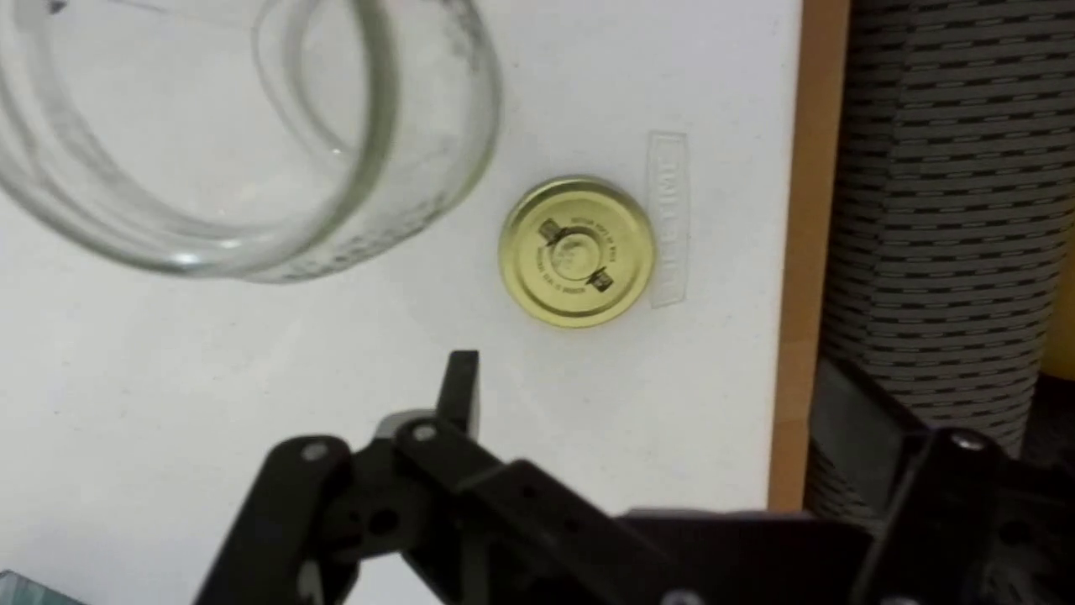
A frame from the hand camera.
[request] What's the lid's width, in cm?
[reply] 6.5
